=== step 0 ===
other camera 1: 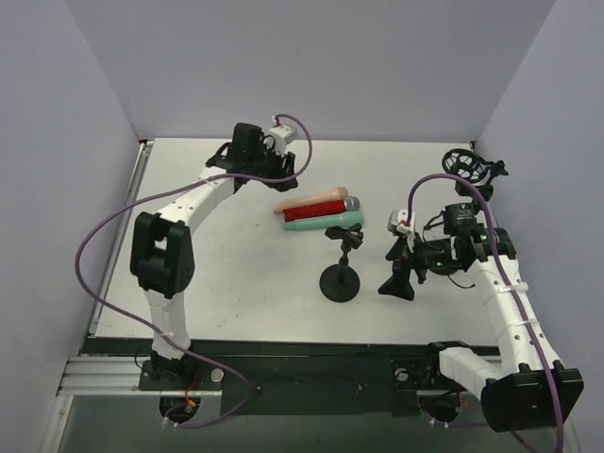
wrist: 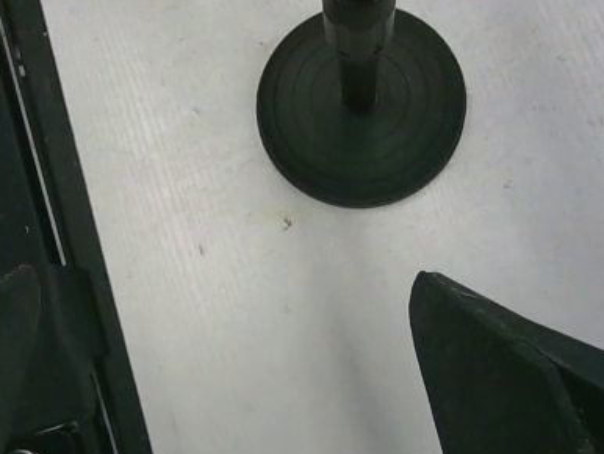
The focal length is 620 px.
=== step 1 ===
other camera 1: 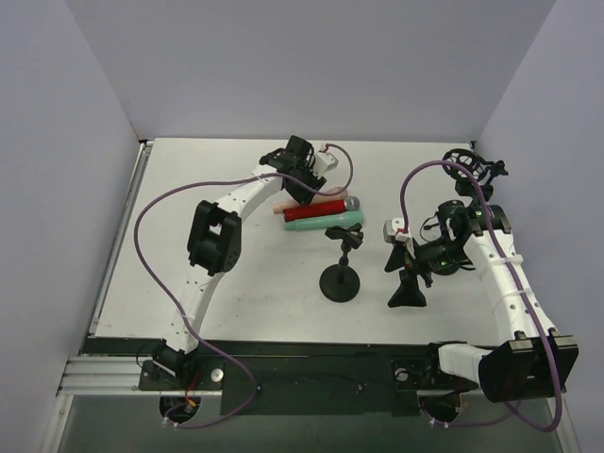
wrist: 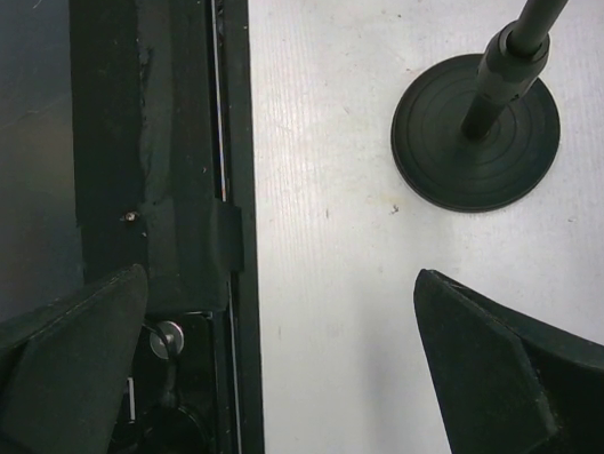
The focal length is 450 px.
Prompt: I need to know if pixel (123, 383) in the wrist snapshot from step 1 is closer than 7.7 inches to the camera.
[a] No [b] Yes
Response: [b] Yes

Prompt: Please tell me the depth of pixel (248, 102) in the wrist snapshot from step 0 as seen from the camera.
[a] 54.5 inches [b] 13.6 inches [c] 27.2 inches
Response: [b] 13.6 inches

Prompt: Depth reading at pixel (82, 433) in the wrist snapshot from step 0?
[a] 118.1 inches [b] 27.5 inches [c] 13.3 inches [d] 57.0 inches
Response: [c] 13.3 inches

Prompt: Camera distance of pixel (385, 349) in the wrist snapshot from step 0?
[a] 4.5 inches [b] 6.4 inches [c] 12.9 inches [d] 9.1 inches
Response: [c] 12.9 inches

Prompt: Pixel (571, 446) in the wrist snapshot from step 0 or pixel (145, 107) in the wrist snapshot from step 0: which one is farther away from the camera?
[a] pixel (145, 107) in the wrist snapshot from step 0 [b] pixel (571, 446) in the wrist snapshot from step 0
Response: [a] pixel (145, 107) in the wrist snapshot from step 0

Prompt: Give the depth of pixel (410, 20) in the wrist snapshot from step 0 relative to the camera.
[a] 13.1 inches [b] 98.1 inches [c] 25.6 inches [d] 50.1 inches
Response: [a] 13.1 inches

